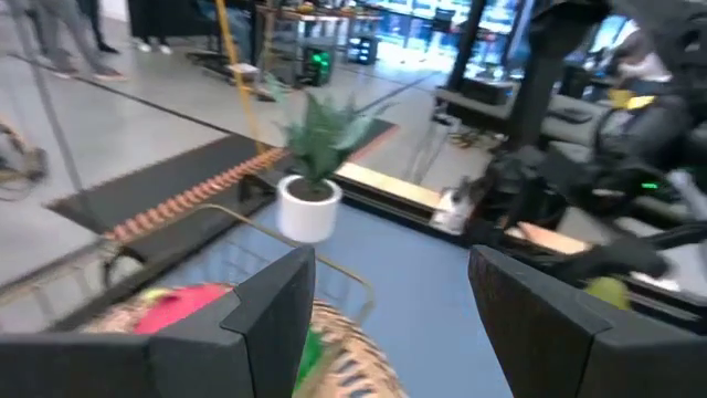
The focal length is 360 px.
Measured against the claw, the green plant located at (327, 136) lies left.
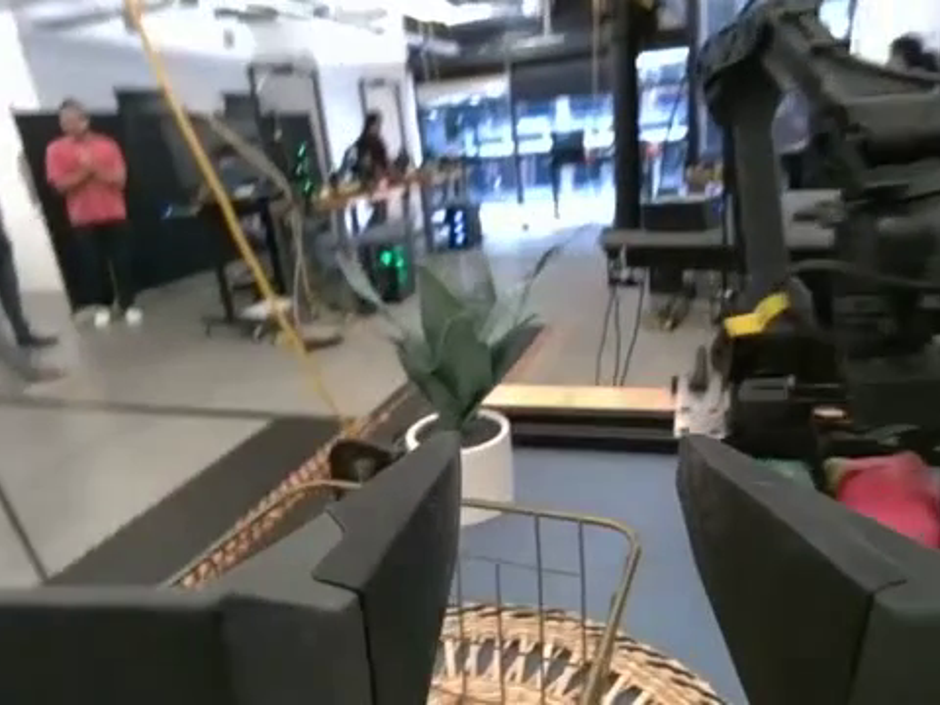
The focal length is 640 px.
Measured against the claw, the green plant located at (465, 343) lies left.
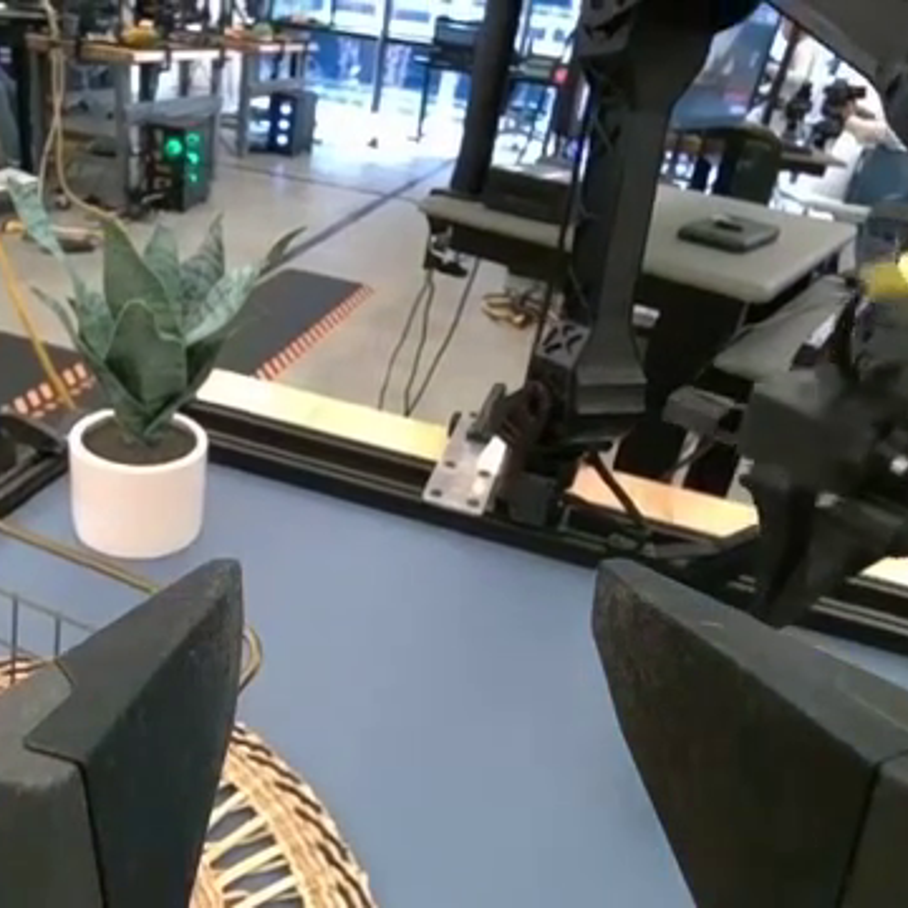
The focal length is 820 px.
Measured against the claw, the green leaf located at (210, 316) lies left.
